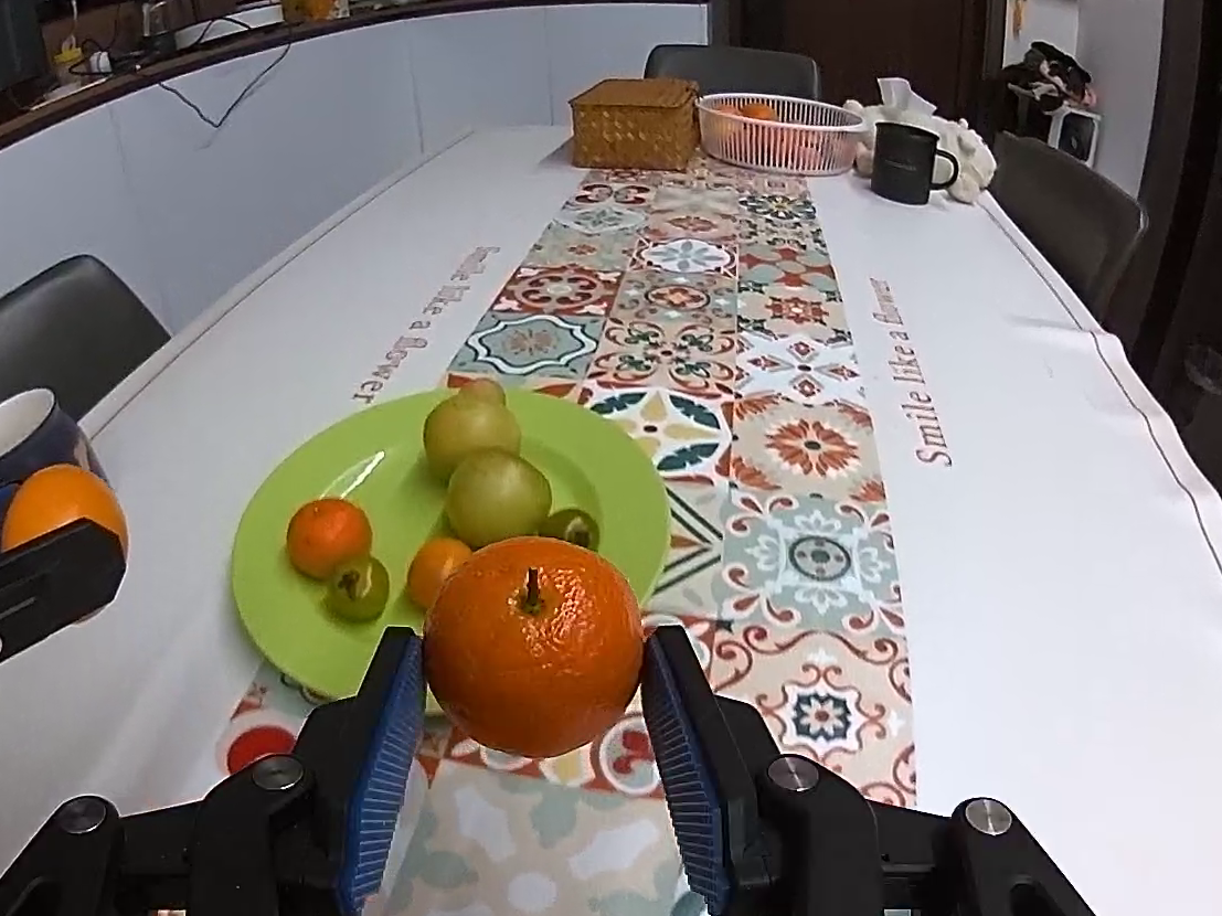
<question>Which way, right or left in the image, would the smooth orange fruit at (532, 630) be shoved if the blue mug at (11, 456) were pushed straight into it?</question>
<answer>right</answer>
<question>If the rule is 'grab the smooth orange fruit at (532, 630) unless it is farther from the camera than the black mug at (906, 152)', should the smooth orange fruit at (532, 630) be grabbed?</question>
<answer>yes</answer>
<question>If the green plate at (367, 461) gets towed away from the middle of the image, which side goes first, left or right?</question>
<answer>left</answer>
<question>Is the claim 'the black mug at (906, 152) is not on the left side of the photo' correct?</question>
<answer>yes</answer>
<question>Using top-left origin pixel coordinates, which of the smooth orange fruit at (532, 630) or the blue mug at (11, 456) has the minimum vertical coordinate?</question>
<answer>the blue mug</answer>
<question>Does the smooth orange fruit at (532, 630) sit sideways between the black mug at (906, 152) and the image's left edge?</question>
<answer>yes</answer>
